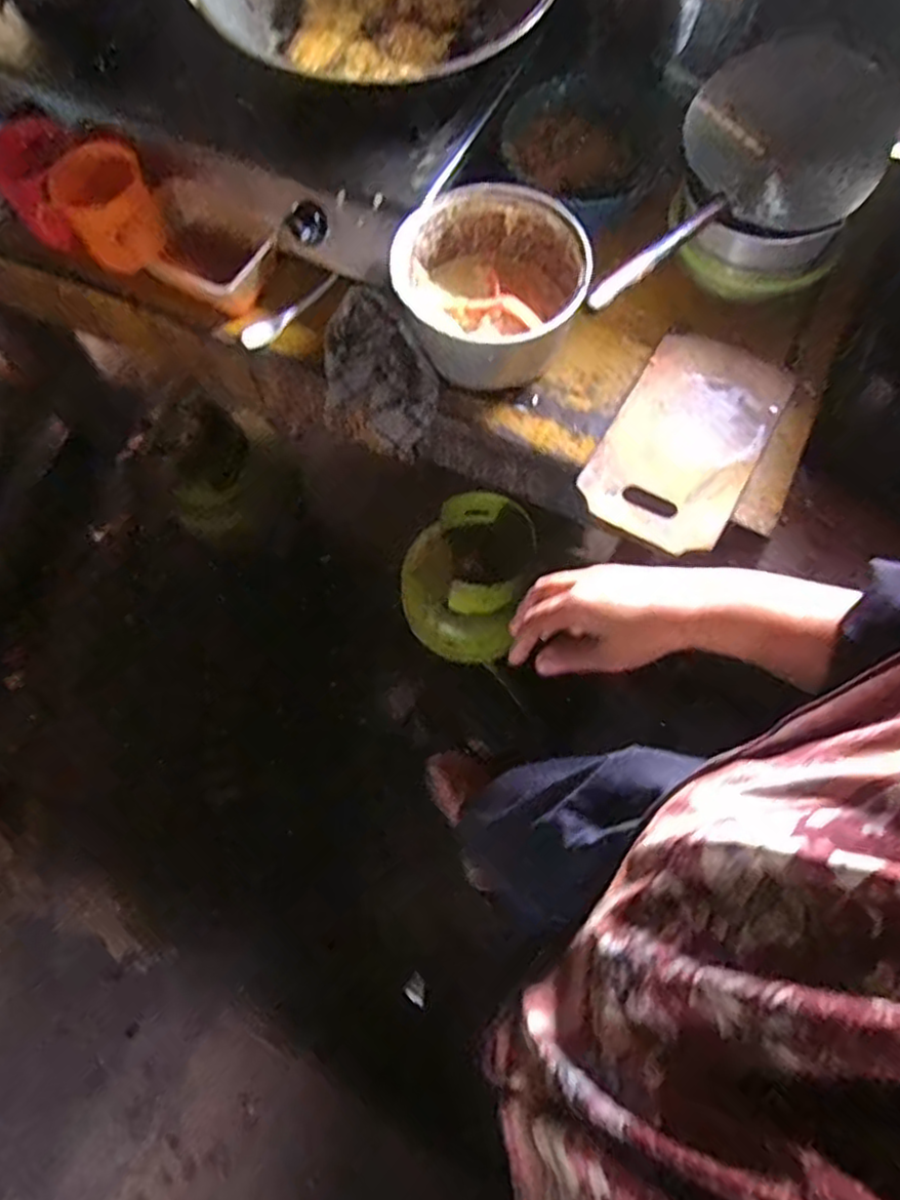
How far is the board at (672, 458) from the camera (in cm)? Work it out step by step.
Endpoints: (730, 345), (634, 539)
True size ≈ 23.4 cm
Size in pixels = √((730 − 634)² + (539 − 345)²) = 216 px
Focal length ≈ 720 px
Depth = focal length × true size ÷ size in pixels = 720 × 23.4 ÷ 216 = 78.0 cm
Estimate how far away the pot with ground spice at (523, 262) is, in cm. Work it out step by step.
Endpoints: (490, 182), (490, 393)
True size ≈ 23.7 cm
Size in pixels = 393 − 182 = 211 px
Depth = focal length × true size ÷ size in pixels = 720 × 23.7 ÷ 211 = 80.9 cm
